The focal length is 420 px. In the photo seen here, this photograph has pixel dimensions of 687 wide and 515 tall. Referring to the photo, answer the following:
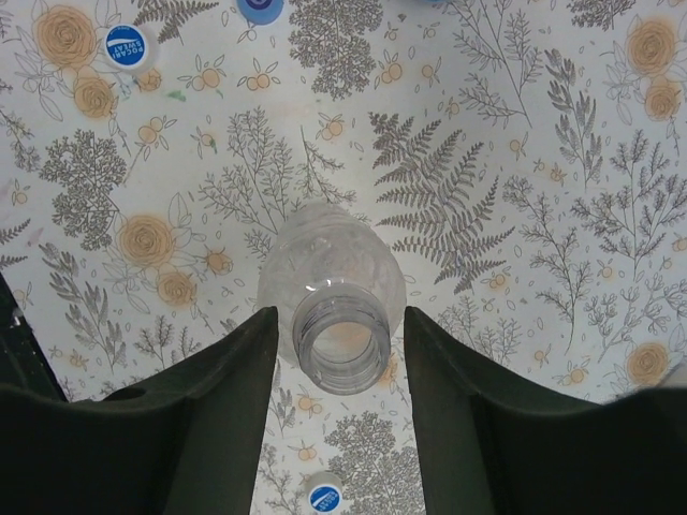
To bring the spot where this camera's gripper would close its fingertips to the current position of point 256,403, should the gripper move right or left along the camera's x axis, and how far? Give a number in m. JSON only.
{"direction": "left", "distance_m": 0.022}

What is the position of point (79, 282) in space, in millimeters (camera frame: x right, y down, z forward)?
(-199, 15, 315)

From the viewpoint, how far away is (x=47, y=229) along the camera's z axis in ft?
1.004

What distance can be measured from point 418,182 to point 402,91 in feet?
0.223

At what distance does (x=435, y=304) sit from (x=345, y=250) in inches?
8.07

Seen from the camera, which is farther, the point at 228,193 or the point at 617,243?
the point at 617,243

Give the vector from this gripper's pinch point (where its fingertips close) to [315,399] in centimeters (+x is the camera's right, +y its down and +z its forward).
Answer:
(-2.2, 9.5, 19.9)

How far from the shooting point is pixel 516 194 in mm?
332

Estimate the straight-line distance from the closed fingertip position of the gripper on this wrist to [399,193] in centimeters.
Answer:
19.4

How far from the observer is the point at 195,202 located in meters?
0.312

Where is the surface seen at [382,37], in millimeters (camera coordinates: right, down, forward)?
(28, -162, 302)

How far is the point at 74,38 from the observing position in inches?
11.22

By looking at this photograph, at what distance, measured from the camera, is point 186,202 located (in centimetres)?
31.1

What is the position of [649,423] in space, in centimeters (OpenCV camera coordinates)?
(2.5, 1.3, 3.4)

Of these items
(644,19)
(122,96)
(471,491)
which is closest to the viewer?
(471,491)

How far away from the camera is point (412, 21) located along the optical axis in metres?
0.302

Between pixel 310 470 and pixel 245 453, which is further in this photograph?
pixel 310 470

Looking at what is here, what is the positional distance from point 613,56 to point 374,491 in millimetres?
406

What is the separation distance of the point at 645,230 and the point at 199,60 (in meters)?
0.375

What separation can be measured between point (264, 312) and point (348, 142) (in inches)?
8.19

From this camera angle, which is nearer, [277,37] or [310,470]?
[277,37]

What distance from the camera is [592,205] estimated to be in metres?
0.339

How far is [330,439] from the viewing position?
35.7 centimetres

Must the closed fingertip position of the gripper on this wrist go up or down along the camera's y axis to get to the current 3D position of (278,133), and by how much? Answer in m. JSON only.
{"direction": "up", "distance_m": 0.113}

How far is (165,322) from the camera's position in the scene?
32.6 cm

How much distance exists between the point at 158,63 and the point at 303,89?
0.335 feet

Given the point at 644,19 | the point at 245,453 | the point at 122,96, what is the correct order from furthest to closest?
1. the point at 644,19
2. the point at 122,96
3. the point at 245,453
